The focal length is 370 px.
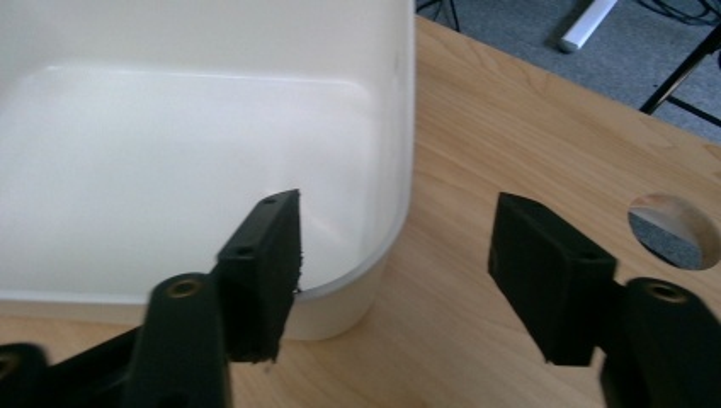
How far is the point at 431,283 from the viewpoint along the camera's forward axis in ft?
0.63

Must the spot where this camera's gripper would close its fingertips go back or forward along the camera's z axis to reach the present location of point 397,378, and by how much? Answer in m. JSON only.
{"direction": "forward", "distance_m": 0.056}

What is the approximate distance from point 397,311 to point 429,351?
0.92 inches

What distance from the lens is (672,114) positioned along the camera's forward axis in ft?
3.44

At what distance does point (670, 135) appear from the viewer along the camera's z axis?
0.25 meters

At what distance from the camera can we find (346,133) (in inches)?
9.11

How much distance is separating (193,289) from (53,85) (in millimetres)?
263

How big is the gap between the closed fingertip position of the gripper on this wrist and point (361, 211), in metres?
0.10

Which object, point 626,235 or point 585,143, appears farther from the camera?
point 585,143

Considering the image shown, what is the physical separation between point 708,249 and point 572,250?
21.3 centimetres

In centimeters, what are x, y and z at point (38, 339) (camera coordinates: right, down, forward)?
(-15.4, 6.5, 17.6)

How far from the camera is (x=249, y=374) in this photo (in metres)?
0.17

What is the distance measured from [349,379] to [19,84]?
27.6cm

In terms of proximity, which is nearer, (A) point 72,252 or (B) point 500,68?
(A) point 72,252

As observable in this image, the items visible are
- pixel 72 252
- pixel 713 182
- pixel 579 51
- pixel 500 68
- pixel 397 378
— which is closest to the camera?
pixel 397 378

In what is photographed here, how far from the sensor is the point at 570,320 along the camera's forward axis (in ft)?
0.23

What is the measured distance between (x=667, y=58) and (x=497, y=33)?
557 mm

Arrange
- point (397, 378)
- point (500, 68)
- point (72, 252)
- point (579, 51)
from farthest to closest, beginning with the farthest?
point (579, 51) > point (500, 68) > point (72, 252) > point (397, 378)

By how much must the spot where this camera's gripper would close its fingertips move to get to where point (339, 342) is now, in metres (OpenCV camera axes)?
(-0.019, 0.060, 0.063)

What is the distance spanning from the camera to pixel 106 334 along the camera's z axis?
0.18 meters

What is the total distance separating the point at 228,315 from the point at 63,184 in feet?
0.67

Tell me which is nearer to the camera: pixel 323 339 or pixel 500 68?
pixel 323 339

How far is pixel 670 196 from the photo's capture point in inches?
8.79

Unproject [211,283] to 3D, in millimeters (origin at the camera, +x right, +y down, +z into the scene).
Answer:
(-27, 15, 68)

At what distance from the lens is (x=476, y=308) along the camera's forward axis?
18.5 centimetres

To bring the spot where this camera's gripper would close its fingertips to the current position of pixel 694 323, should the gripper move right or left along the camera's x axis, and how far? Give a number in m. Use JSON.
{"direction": "right", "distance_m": 0.044}

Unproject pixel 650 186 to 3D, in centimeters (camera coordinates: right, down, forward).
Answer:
(17.9, -1.1, 22.6)
